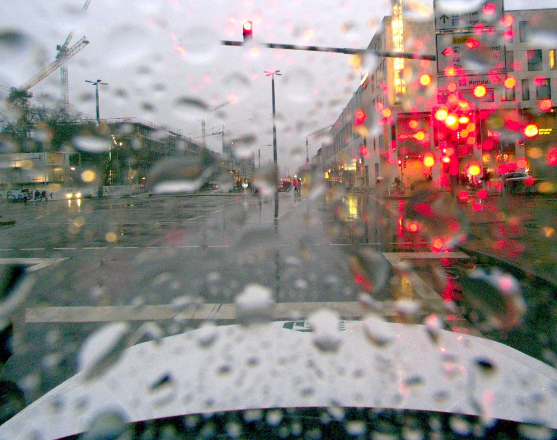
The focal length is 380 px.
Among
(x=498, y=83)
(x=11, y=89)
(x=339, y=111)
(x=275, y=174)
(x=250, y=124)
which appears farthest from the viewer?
(x=339, y=111)

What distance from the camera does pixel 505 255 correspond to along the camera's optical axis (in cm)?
648

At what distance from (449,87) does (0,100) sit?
13818 millimetres

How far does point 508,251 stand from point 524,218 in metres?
5.61

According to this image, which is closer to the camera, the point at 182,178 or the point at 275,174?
the point at 275,174

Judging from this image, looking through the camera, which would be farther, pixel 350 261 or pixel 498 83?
pixel 350 261

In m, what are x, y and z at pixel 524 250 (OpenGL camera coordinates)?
(4.65, -0.56, -6.83)

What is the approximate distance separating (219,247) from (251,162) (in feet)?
107

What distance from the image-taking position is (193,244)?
9.07 metres

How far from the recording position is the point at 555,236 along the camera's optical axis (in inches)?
317

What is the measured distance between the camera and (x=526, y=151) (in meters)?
42.2

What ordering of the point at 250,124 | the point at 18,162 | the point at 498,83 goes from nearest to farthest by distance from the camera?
the point at 498,83 → the point at 250,124 → the point at 18,162

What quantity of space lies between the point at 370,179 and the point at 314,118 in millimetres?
12733

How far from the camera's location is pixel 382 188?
2186 inches

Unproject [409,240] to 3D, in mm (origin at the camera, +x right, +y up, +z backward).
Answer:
(3172, -462, -8903)

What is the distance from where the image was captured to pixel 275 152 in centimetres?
4615

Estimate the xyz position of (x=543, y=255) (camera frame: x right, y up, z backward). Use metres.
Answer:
(4.64, -0.60, -6.31)

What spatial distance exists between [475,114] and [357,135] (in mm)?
17288

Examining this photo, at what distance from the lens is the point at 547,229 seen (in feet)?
29.6

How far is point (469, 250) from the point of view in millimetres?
7497

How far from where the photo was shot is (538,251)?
657cm

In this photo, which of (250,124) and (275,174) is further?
(275,174)

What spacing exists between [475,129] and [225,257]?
145 ft
